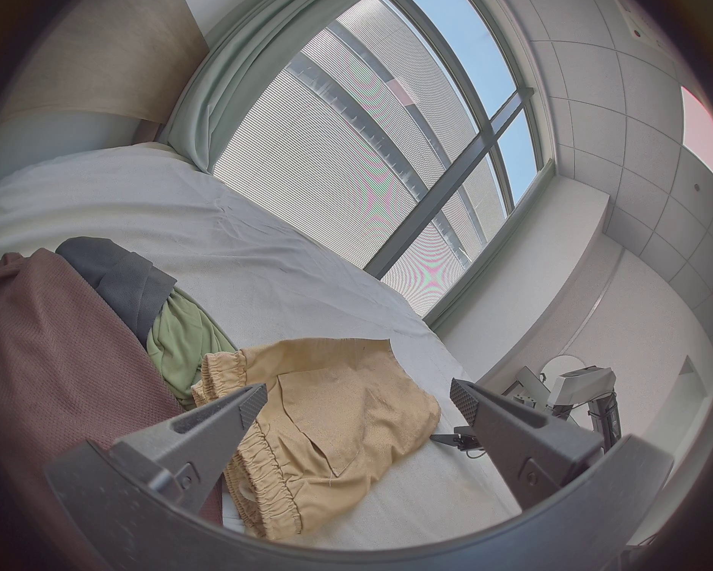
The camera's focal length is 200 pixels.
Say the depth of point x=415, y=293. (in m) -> around 1.909 metres
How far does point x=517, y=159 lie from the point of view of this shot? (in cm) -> around 151.5 centimetres
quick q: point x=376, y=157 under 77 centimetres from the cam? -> nope
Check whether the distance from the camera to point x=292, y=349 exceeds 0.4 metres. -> nope
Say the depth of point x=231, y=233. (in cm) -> around 44.7 centimetres
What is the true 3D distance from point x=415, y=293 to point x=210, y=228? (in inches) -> around 70.7 inches
